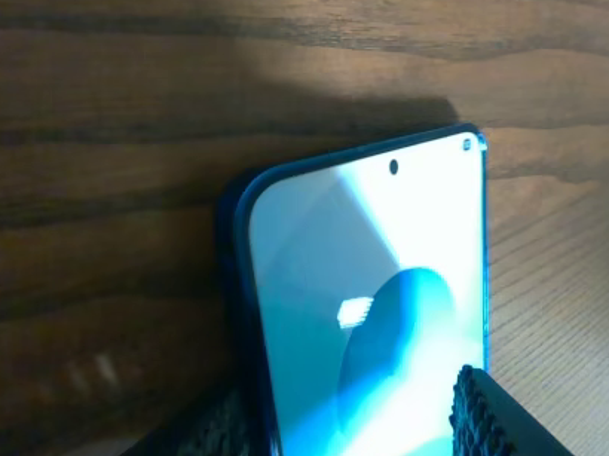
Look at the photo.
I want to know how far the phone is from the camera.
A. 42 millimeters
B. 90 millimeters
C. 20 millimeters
B.
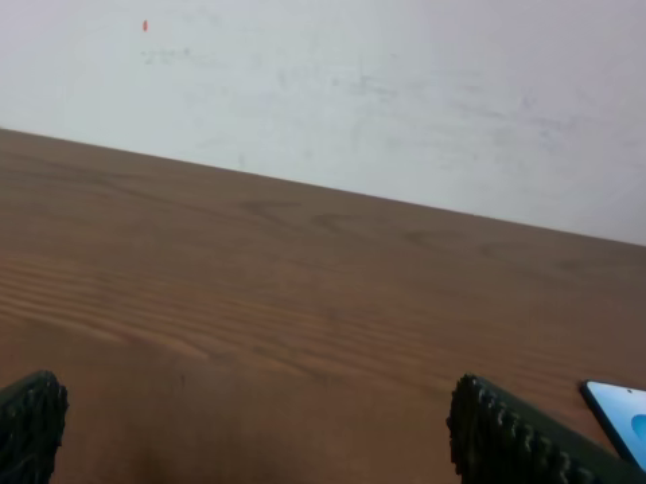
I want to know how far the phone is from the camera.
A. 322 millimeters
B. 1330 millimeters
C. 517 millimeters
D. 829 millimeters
A.
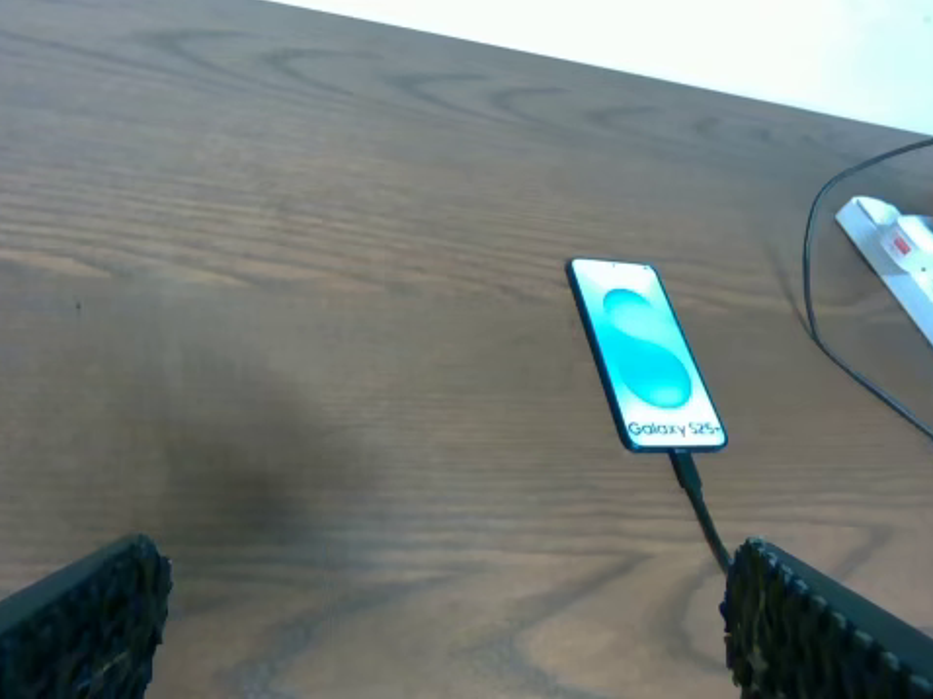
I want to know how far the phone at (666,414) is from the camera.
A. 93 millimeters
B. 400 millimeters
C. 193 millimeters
B.
